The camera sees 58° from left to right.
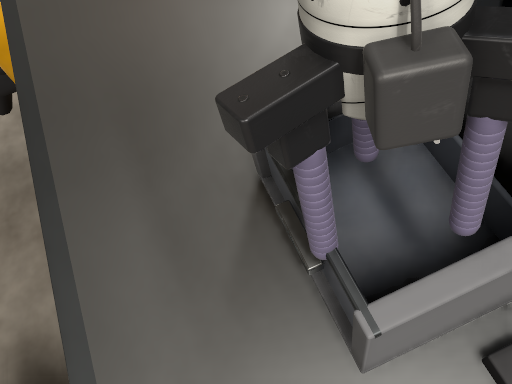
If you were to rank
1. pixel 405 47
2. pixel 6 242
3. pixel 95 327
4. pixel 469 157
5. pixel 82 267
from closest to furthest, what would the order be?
pixel 405 47
pixel 469 157
pixel 95 327
pixel 82 267
pixel 6 242

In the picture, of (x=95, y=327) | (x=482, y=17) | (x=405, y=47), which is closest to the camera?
(x=405, y=47)

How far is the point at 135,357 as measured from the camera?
0.373 metres

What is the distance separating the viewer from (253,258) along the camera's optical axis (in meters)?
0.399

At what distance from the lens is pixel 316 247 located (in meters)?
0.266

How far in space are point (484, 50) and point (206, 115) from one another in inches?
13.50

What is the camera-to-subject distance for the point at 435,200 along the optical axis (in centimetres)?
38.1

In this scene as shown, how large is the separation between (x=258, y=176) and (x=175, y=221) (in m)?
0.088

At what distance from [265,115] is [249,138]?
11mm

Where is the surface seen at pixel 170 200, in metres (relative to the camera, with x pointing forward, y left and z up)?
(0.442, 0.081, -0.008)

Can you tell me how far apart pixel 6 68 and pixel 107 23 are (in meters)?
0.765

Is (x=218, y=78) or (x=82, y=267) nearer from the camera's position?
(x=82, y=267)

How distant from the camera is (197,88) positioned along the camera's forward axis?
50.8 centimetres

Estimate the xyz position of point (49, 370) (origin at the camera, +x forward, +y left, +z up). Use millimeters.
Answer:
(1255, 556, -481)

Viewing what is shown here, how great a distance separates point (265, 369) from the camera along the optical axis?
353mm

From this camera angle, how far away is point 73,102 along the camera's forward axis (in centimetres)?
53.0

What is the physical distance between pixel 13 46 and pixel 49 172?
0.735ft

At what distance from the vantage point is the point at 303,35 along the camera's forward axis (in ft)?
0.623

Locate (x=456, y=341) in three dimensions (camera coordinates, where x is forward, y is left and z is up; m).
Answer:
(0.340, -0.146, -0.109)

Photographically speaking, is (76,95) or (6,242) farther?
(6,242)

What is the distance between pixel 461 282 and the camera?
0.814ft

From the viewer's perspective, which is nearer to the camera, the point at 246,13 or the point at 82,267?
the point at 82,267

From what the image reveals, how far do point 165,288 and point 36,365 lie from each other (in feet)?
3.561
